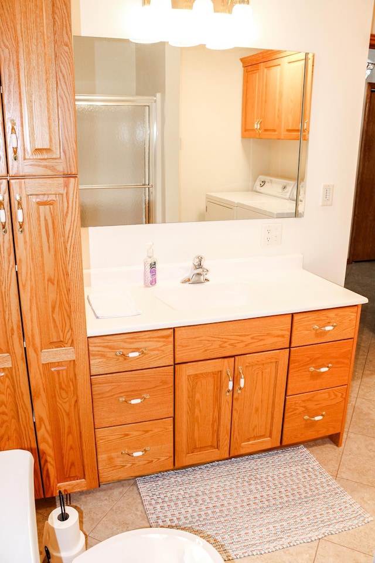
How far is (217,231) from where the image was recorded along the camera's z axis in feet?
7.95

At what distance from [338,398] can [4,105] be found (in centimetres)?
183

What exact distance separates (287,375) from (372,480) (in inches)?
23.7

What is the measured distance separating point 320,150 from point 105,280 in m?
1.24

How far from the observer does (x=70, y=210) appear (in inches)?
66.1

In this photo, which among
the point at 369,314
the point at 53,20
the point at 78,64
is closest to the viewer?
the point at 53,20

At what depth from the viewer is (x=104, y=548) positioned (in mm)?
1280

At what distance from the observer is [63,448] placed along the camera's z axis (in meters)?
1.93

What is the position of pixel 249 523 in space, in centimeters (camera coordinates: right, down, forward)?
(24, 94, 194)

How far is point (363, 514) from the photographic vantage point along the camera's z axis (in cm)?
200

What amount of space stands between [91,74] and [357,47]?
1300 millimetres

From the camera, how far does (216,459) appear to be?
218 cm

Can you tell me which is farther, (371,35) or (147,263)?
(371,35)

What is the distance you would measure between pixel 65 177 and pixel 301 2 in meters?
1.42

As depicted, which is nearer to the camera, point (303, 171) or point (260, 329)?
point (260, 329)

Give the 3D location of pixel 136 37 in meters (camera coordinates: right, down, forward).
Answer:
(-0.21, -0.99, 2.04)

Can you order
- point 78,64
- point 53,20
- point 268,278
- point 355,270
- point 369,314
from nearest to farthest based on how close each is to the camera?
1. point 53,20
2. point 78,64
3. point 268,278
4. point 369,314
5. point 355,270

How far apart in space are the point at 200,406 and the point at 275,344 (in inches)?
15.8

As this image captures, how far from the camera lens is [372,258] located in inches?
240

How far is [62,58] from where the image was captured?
1.57 meters

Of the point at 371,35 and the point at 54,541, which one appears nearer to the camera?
the point at 54,541

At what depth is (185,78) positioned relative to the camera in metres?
2.16

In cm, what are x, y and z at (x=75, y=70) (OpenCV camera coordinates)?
(-45, -84, 199)
